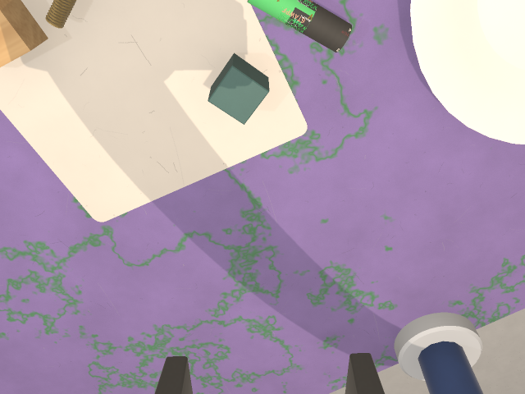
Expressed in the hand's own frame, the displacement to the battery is 29 mm to the right, 48 mm up and 239 mm forward.
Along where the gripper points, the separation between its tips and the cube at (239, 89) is 230 mm.
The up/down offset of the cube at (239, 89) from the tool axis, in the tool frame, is 5 mm up.
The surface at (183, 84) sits 268 mm from the gripper's fingertips.
